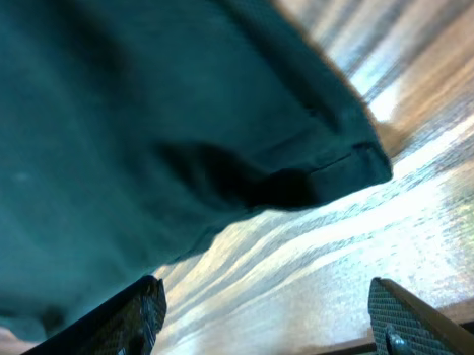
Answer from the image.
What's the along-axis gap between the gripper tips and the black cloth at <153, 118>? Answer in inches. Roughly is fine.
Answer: About 1 in.
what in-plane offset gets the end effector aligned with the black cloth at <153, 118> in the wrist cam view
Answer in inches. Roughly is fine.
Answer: Left 1 in and up 2 in.
